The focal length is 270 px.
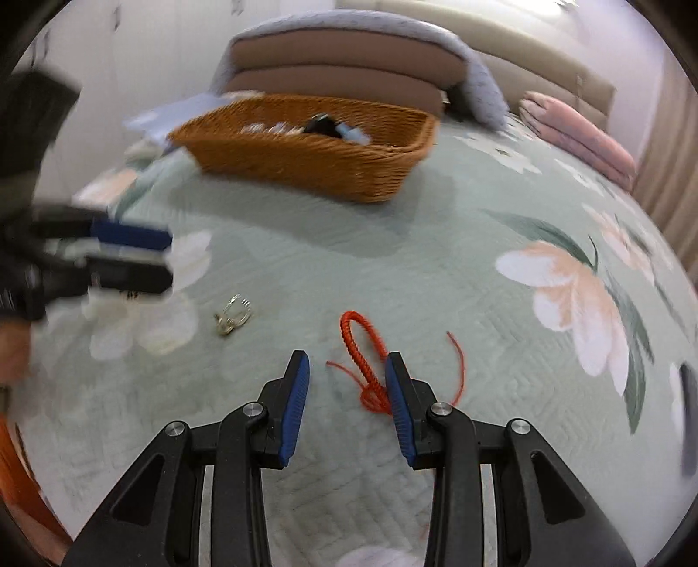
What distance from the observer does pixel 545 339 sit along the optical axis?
14.8cm

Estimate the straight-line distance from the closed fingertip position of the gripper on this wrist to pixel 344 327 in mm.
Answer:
19

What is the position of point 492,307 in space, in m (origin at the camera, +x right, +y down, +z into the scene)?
(0.098, 0.011, 0.163)

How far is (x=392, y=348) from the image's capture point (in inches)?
5.55

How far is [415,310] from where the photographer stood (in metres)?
0.16

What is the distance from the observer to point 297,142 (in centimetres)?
17.4

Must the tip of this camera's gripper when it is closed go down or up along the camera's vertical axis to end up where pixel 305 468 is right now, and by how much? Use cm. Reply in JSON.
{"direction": "down", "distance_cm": 4.2}

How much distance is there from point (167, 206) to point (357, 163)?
7.68 inches

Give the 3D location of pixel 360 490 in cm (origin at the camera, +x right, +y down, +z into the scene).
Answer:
(0.5, 8.7, 9.4)

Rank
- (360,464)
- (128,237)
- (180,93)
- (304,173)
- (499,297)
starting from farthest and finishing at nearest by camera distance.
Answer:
(180,93), (304,173), (499,297), (128,237), (360,464)

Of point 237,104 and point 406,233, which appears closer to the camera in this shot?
point 406,233

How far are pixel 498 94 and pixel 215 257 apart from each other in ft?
2.40

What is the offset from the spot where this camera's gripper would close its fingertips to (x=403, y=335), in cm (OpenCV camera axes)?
(3.0, -1.2, 1.8)

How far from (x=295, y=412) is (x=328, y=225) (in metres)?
0.15

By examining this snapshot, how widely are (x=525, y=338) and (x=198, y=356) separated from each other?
0.20 metres

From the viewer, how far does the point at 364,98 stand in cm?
52.4

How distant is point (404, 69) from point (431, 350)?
64.9 cm

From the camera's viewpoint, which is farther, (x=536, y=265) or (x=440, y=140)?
(x=440, y=140)

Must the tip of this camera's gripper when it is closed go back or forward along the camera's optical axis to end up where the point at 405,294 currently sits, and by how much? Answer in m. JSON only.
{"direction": "forward", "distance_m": 0.036}

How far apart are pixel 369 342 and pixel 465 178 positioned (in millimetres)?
264

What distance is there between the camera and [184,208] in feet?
0.71

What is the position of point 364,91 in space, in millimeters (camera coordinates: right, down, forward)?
(39, -475, 510)

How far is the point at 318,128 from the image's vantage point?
0.731 ft

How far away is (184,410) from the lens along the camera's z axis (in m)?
0.11

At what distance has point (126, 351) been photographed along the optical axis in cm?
12.2

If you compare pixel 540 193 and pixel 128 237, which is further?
pixel 540 193

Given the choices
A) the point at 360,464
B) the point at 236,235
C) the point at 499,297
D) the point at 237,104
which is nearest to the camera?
the point at 360,464
